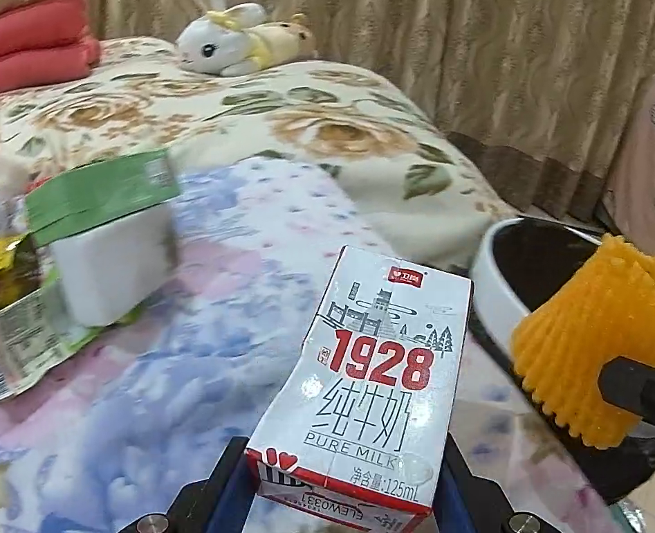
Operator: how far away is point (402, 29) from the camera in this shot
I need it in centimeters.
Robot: 135.7 cm
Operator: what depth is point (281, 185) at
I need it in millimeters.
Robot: 393 mm
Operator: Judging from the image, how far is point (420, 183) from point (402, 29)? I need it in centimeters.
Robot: 117.8 cm
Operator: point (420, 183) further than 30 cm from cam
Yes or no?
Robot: yes
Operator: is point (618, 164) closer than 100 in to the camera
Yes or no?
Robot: yes
